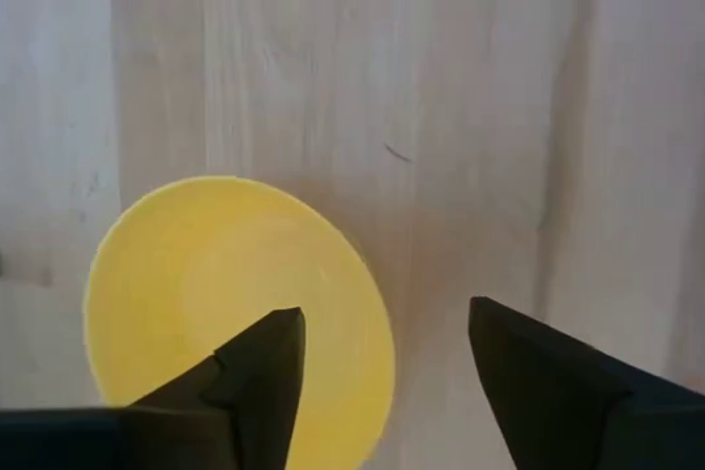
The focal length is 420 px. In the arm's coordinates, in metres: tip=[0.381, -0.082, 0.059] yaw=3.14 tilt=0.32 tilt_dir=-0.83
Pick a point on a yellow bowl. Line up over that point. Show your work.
Yellow bowl: at (219, 252)
Where the gripper would land: (405, 268)
Offset right in the image ≈ -0.081 m
Offset up in the image ≈ 0.005 m
Image right, in the arm's axes = (cos(yaw), sin(yaw)) = (cos(3.14), sin(3.14)) = (-1.000, 0.002)
Image up, in the arm's axes = (-sin(yaw), cos(yaw)) = (-0.002, -1.000)
Move = offset right × image right + offset up × image up = -0.081 × (-1.000, 0.002) + 0.005 × (-0.002, -1.000) = (0.081, -0.005) m
Goal = tip + move = (0.381, -0.082) + (0.081, -0.005) = (0.462, -0.087) m
Distance to move = √(0.081² + (-0.005)²) = 0.081 m
Lined up before the move (within 0.02 m)? 0.081 ≥ 0.02, so no
